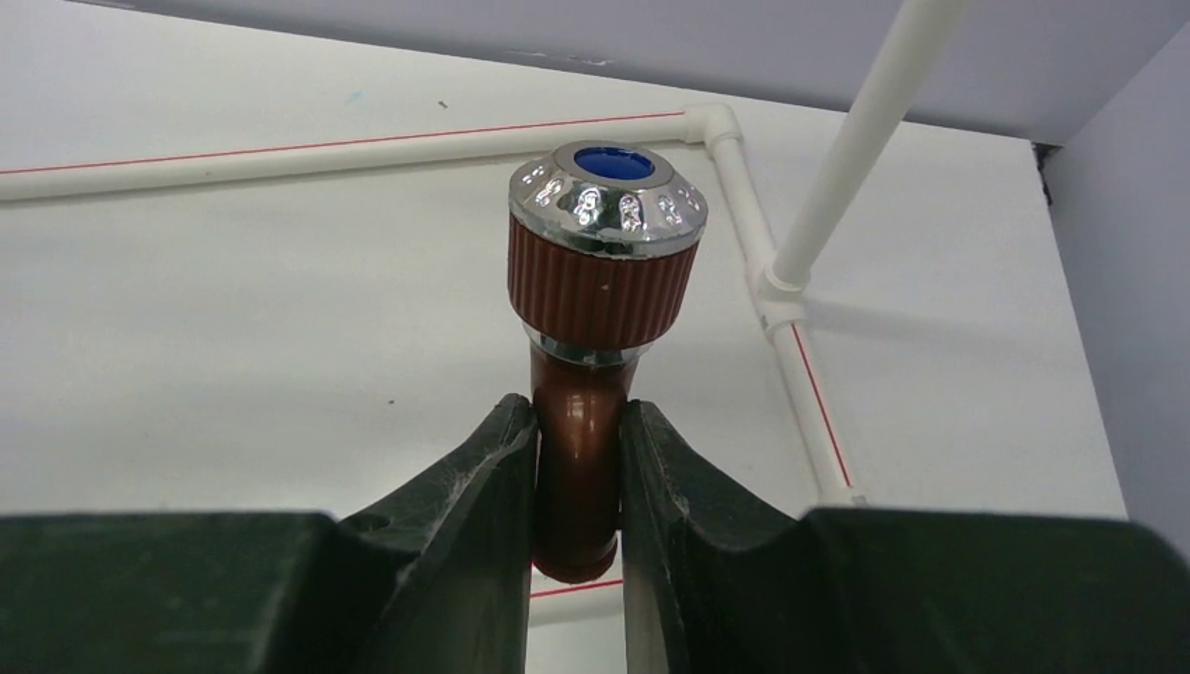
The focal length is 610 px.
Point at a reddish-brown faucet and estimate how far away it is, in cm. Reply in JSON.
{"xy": [609, 214], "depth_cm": 10.2}
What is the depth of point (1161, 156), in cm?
49.7
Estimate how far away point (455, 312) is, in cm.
47.6
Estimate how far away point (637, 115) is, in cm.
56.8
